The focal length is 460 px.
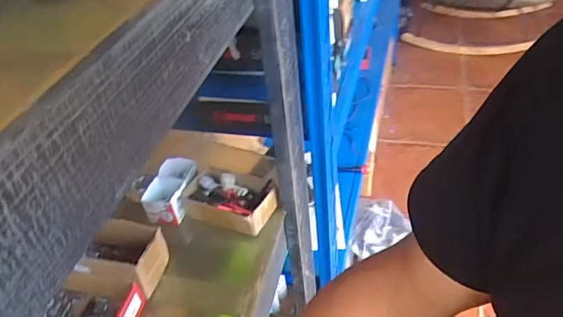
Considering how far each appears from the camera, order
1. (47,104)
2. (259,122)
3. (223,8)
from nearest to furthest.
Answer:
(47,104) → (223,8) → (259,122)

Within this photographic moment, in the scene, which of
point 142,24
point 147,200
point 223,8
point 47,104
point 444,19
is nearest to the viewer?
point 47,104

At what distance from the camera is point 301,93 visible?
26.72 inches

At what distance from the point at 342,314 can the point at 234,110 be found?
0.519 m

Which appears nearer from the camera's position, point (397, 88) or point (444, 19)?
point (397, 88)

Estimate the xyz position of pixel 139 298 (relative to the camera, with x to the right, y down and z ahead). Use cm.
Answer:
(-18.5, 18.2, 60.3)

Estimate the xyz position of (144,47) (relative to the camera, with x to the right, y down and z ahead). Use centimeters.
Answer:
(-9.1, -7.4, 30.8)

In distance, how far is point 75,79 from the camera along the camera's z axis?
9.69 inches

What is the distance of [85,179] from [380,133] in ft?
5.753

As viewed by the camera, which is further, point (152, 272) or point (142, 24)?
point (152, 272)

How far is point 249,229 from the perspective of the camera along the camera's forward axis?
0.688m

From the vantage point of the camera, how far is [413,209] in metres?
0.320

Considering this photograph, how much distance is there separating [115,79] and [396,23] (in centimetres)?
221.3

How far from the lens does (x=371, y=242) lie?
1.427 metres

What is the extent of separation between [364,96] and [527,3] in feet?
3.775

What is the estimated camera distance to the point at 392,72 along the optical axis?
2.270 metres

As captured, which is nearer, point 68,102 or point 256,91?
point 68,102

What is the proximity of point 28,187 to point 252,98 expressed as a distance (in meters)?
0.574

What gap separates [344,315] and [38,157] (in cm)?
24.6

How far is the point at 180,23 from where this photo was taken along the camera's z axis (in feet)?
1.160

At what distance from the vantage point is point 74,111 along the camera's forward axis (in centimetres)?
24.8

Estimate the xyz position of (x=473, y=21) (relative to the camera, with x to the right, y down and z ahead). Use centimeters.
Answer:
(102.0, -73.0, 247.0)

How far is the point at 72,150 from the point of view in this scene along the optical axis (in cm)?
25.1
